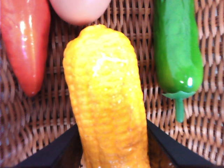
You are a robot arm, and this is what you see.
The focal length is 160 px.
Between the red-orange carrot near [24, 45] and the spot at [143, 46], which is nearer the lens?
Should be the red-orange carrot near [24, 45].
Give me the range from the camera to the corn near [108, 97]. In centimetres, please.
The camera is 7.9 centimetres from the corn near [108, 97].
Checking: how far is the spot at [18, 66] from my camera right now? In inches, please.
It's roughly 4.4 inches from the lens.
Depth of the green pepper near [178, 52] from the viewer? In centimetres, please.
I'd say 11.3 centimetres.
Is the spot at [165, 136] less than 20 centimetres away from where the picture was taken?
Yes.
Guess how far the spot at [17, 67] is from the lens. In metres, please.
Maybe 0.111 metres.
